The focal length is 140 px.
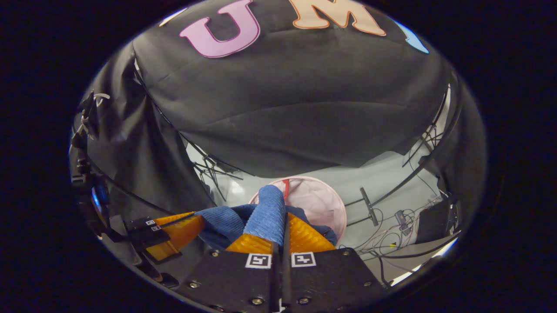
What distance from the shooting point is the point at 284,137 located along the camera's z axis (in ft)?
2.125

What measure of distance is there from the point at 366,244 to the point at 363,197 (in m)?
0.404

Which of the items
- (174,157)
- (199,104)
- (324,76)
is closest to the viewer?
(324,76)

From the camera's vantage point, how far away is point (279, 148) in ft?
2.397

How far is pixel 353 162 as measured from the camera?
90.4cm

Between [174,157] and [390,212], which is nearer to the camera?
[174,157]

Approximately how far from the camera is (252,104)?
49.0 centimetres

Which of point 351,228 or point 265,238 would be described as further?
point 351,228

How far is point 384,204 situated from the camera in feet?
2.473

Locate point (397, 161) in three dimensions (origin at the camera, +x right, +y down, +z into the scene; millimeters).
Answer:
(1034, 9, 893)

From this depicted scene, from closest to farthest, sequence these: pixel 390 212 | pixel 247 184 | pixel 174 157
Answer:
pixel 174 157
pixel 390 212
pixel 247 184

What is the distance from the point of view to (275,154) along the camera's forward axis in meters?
0.803

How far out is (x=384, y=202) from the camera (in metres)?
0.762

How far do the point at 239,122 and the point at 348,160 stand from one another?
2.408ft

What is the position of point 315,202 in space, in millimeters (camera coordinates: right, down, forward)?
(178, 238, 640)

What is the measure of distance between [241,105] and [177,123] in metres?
0.373

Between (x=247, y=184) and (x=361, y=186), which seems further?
(x=247, y=184)

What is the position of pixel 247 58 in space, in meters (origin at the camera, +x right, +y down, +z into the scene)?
(-0.107, -0.386, 0.332)

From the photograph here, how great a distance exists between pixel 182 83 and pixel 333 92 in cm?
60.1

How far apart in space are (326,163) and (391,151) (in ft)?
2.255

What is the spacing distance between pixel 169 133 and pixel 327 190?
0.844m

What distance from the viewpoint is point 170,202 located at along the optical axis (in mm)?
626

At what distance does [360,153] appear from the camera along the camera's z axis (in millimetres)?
768
